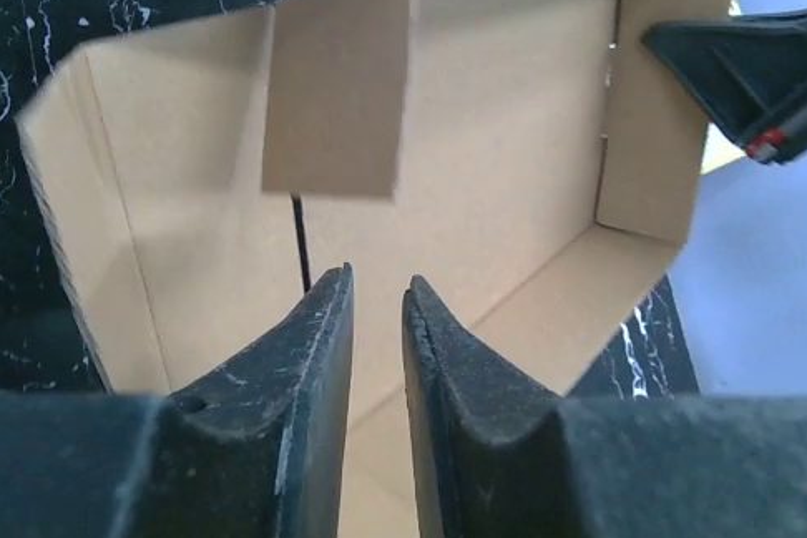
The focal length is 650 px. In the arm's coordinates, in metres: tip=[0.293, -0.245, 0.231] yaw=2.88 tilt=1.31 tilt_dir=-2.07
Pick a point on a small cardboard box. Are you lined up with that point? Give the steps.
Small cardboard box: pixel (479, 132)
Where the gripper would land if it went straight down: (200, 333)
Offset right in the image ≈ 0.119 m
Offset up in the image ≈ 0.104 m
Image right, in the arm's axes = (cos(yaw), sin(yaw)) = (cos(2.88), sin(2.88)) = (-0.966, 0.259)
Image up, in the arm's axes = (-sin(yaw), cos(yaw)) = (-0.259, -0.966)
Move = offset right × image right + offset up × image up = 0.119 × (-0.966, 0.259) + 0.104 × (-0.259, -0.966) = (-0.142, -0.070) m
New position = tip + move = (0.293, -0.245) + (-0.142, -0.070) = (0.151, -0.315) m
Length of the move = √((-0.142)² + (-0.070)²) = 0.158 m
Lined up (within 0.02 m)? 0.158 ≥ 0.02, so no
